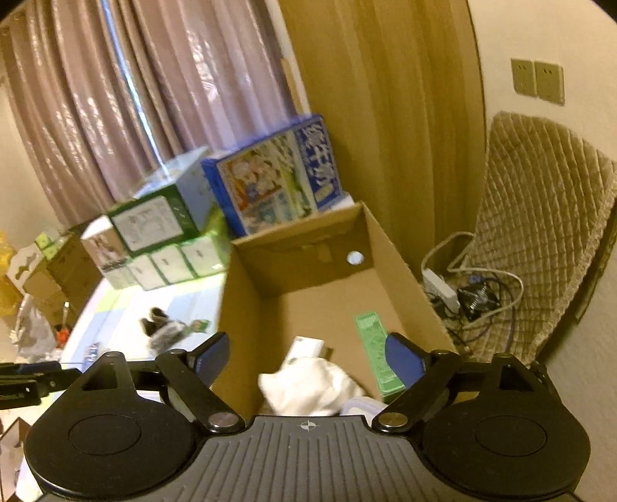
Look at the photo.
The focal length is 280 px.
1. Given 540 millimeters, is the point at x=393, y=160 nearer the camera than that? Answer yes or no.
No.
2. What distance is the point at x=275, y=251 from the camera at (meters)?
Around 0.448 meters.
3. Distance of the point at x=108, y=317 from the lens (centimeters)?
Looks like 60.3 centimeters.
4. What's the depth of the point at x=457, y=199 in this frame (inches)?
Looks like 31.8 inches.
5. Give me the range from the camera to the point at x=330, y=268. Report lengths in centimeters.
It's about 48.3 centimeters away.
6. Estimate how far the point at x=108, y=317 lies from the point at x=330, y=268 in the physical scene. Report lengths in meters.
It's about 0.574 meters.
